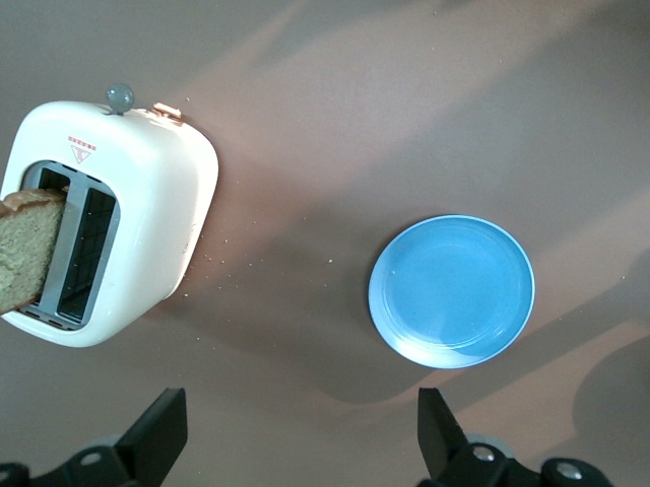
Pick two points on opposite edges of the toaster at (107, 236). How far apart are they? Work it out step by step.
Physical span ≈ 21.3 cm
Opposite edges: (105, 339), (111, 105)
Span in pixels = √((111 - 105)² + (339 - 105)²) = 234 px
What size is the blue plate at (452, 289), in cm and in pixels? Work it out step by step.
Physical span ≈ 19.9 cm
Opposite edges: (369, 291), (533, 291)
Span in pixels = 533 - 369 = 164 px
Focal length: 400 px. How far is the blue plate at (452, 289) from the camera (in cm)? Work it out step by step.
Depth = focal length × physical span / span in pixels = 400 × 19.9 / 164 = 48.5 cm
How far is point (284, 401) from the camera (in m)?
0.557
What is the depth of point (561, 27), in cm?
42.4
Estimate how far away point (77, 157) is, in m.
0.321
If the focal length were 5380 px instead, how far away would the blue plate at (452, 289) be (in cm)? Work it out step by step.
Depth = focal length × physical span / span in pixels = 5380 × 19.9 / 164 = 652.8 cm
